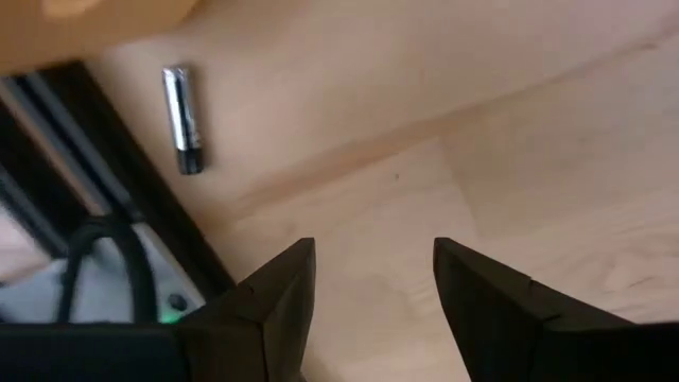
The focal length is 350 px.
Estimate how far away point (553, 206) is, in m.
0.120
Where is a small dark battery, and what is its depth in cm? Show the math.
Pixel: (175, 73)
Edge pixels: (174, 66), (191, 172)
Apparent size = √((191 − 174)² + (172 − 66)²) = 107 px
Real size ≈ 4.2 cm
Depth = focal length × real size ÷ apparent size = 350 × 4.2 ÷ 107 = 13.7 cm
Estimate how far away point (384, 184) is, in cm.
13.1
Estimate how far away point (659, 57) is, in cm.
9.6
